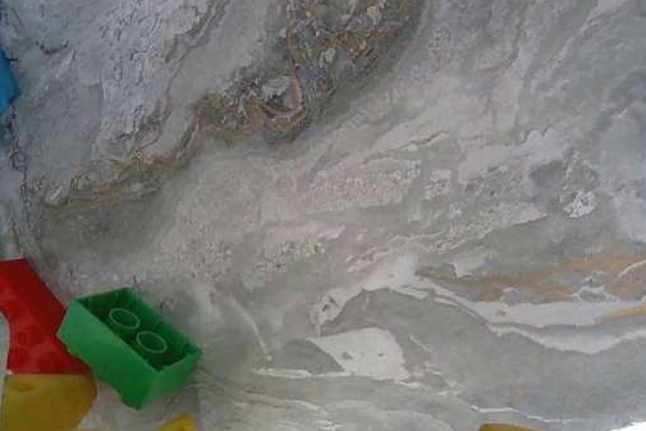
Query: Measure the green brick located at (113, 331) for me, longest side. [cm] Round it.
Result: 6cm
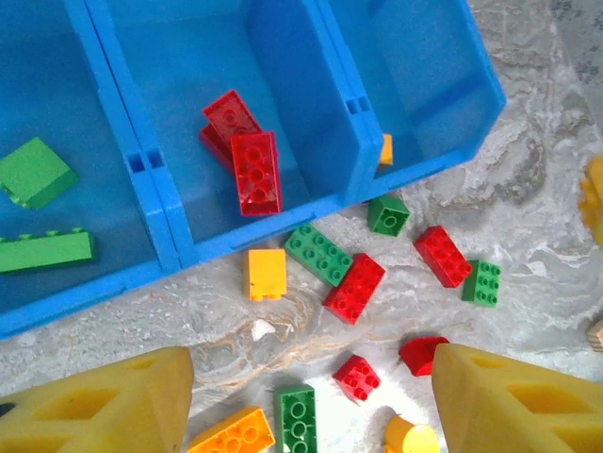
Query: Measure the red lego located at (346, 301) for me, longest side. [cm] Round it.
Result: 6cm
